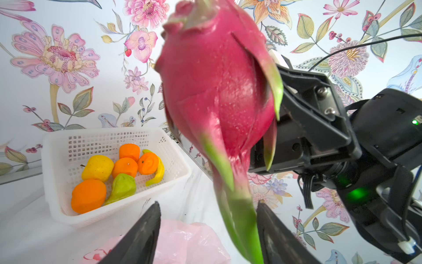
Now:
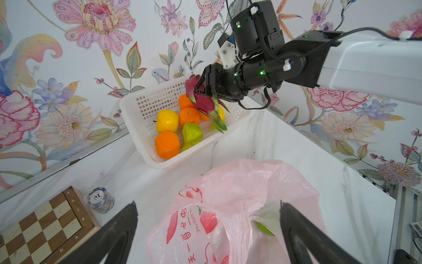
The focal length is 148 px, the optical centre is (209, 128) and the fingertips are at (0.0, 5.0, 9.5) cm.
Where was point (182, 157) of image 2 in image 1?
[102, 212]
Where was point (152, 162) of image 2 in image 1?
[59, 215]
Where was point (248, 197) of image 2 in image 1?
[166, 263]
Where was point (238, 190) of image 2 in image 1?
[157, 254]
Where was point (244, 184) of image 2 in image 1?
[164, 246]
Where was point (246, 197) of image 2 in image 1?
[164, 263]
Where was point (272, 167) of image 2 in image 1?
[194, 229]
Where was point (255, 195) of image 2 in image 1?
[173, 261]
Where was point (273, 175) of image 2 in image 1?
[194, 237]
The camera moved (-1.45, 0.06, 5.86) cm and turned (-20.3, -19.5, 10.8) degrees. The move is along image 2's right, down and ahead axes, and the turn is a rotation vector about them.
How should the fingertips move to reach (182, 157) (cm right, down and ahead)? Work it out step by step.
Match in image 1: (102, 212)
Lens distortion: small
With the camera's turn undone = (102, 212) rotated by (20.3, 19.5, -10.8) degrees = (182, 155)
Shift in y = 155 - 157 = -2 px, too small to triangulate
Estimated depth ≈ 34.3 cm
Right of the camera ≈ -6.3 cm
Down from the camera ≈ 6.2 cm
Offset = (right, down, depth) - fingertips = (-6.3, 6.2, 34.3) - (0.0, 5.0, 9.5) = (-6.3, 1.2, 24.8) cm
Between the fingers? no
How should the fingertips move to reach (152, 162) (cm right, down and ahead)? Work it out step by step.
Match in image 1: (59, 215)
Lens distortion: small
With the camera's turn undone = (59, 215) rotated by (20.3, 19.5, -10.8) degrees = (156, 159)
Shift in x = 156 - 152 = 4 px, too small to triangulate
Estimated depth ≈ 31.8 cm
Right of the camera ≈ -12.2 cm
Down from the camera ≈ 6.8 cm
Offset = (right, down, depth) - fingertips = (-12.2, 6.8, 31.8) - (0.0, 5.0, 9.5) = (-12.2, 1.8, 22.3) cm
Between the fingers? no
